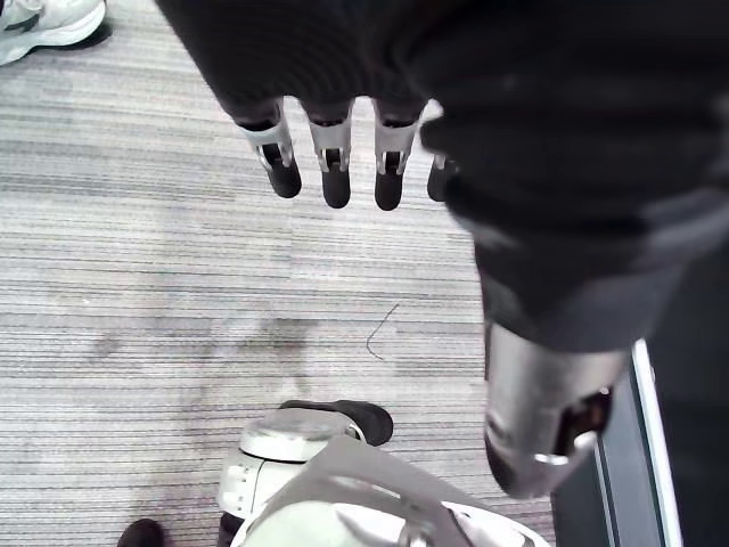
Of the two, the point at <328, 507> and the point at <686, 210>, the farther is the point at <328, 507>.
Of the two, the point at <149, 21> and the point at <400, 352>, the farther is the point at <149, 21>.
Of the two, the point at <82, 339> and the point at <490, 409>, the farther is the point at <82, 339>.
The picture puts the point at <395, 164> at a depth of sixteen centimetres.
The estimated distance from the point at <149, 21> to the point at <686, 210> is one hundred three centimetres.
